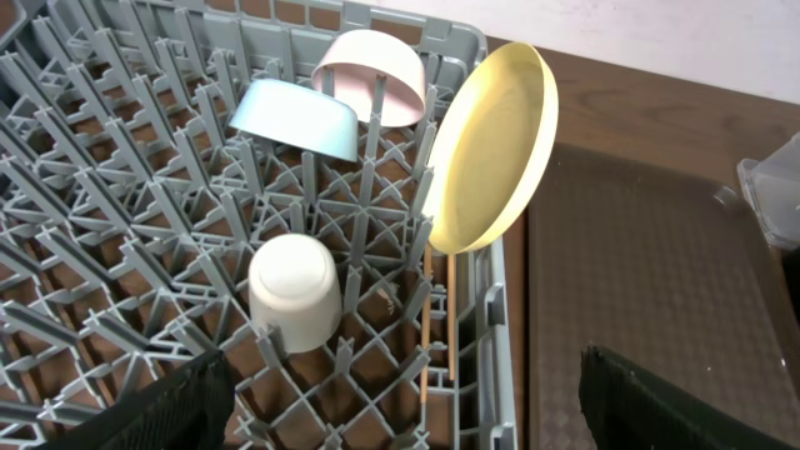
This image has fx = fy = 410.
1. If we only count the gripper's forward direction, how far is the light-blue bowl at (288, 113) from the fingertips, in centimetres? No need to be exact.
26 centimetres.
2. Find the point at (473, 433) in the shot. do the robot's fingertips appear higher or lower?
Higher.
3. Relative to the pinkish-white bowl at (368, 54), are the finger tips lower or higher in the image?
Lower.
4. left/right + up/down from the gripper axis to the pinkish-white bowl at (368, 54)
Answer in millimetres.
32 millimetres left, then 50 millimetres up.
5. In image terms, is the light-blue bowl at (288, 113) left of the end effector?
Yes.
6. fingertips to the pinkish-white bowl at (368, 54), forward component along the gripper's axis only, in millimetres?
323 millimetres.
